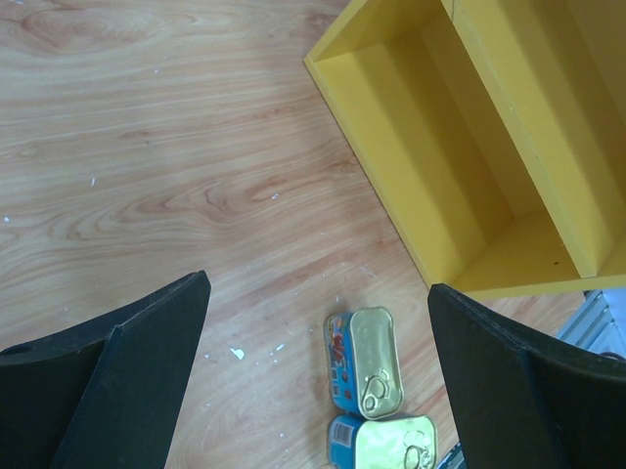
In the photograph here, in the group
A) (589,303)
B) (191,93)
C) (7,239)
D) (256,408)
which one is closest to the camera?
(7,239)

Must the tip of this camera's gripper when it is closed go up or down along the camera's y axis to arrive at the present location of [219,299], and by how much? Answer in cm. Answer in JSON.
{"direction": "down", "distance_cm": 3.7}

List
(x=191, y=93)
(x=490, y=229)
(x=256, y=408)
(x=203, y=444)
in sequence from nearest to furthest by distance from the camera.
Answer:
(x=203, y=444) → (x=256, y=408) → (x=191, y=93) → (x=490, y=229)

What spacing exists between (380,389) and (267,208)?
20.8 centimetres

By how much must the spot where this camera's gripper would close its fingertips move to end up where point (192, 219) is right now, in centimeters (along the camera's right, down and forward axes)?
(-11.5, -3.6, 20.0)

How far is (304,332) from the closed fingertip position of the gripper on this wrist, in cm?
24.7

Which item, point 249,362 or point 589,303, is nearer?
point 249,362

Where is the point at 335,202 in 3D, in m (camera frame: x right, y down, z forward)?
(0.018, -0.040, 0.439)

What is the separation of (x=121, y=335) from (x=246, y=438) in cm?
29.3

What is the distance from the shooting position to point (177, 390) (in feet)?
0.393

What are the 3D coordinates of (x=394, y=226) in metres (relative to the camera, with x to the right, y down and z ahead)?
(0.094, -0.015, 0.478)

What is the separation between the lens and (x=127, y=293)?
0.308 metres

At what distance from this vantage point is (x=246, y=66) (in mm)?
415

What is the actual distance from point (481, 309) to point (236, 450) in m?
0.295

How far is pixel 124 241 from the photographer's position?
1.035ft

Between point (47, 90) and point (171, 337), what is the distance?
0.304 meters

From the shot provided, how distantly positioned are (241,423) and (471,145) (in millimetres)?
496

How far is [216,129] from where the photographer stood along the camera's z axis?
38.0cm

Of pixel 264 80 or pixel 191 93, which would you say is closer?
pixel 191 93

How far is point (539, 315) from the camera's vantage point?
60.7 cm

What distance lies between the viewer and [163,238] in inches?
13.08

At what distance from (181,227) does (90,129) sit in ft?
0.361

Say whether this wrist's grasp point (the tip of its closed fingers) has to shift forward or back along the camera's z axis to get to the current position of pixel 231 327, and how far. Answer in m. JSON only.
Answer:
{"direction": "forward", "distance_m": 0.198}

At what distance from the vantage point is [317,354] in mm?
387

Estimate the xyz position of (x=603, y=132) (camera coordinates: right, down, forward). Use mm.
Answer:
(309, -115, 408)

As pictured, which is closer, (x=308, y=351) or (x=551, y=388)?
(x=551, y=388)

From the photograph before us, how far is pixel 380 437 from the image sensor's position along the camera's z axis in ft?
1.136
